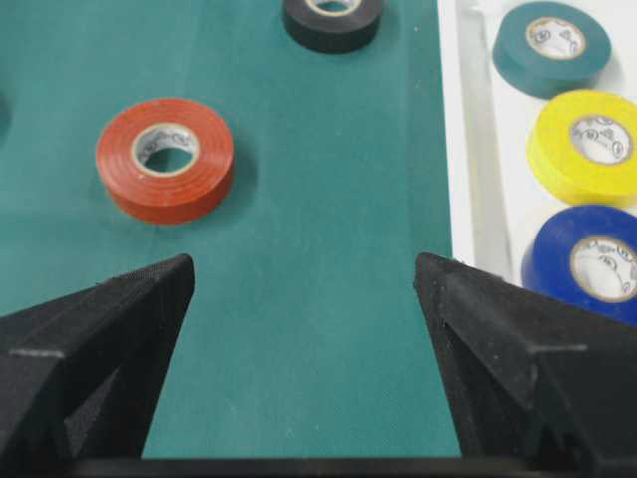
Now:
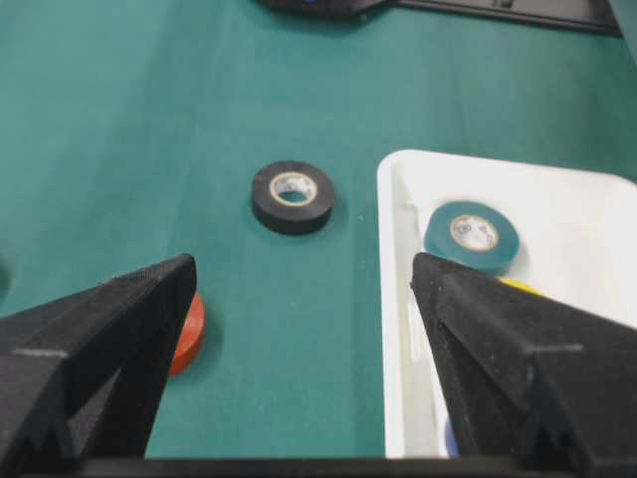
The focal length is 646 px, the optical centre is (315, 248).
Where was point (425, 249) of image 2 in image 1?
[494, 64]
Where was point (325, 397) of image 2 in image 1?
[380, 236]
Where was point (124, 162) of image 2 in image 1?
out of view
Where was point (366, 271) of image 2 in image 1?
[424, 92]
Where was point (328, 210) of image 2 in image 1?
[376, 20]
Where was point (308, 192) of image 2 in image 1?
[349, 1]
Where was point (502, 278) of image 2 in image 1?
[588, 94]
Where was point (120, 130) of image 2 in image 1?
out of view
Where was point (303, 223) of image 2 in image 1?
[345, 37]
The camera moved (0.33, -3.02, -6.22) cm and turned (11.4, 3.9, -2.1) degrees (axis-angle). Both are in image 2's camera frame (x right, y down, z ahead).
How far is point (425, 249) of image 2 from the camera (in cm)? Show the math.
In image 1: (494, 64)
Lens distortion: small
Corrected for the turn = (494, 64) rotated by (-11.4, -3.9, 2.1) degrees = (446, 205)
Parallax in y = 205 - 249 = -44 px
Pixels from centre = 205 - 248 = -43 px
Depth = (focal length × move down - pixels from centre × move ahead) / parallax = (646 × (-3.02) - (-43) × (-6.22)) / (-44) = (-1950.92 - 267.46) / (-44) = -2218.38 / (-44) = 50.4 cm
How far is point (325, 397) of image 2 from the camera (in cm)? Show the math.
In image 1: (380, 236)
Lens distortion: small
Corrected for the turn = (380, 236) rotated by (-11.4, -3.9, 2.1) degrees = (334, 367)
Parallax in y = 367 - 397 = -30 px
Pixels from centre = 367 - 248 = 119 px
Depth = (focal length × move down - pixels from centre × move ahead) / parallax = (646 × (-3.02) - 119 × (-6.22)) / (-30) = (-1950.92 - (-740.18)) / (-30) = -1210.74 / (-30) = 40.4 cm
